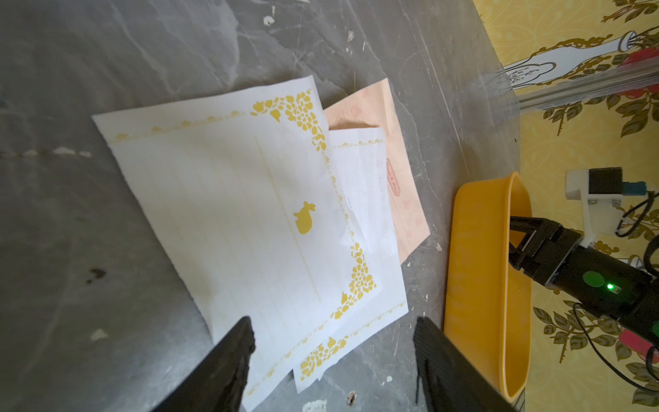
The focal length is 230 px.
> If the image were cropped to keep only x >= width / 2, would the part of the stationery paper @ [227, 165] be cut out?
yes
> If I flick the shallow mustard-yellow plastic tray @ [488, 290] sideways toward whichever left-or-right border of the image is closest, does it go left or right?
right
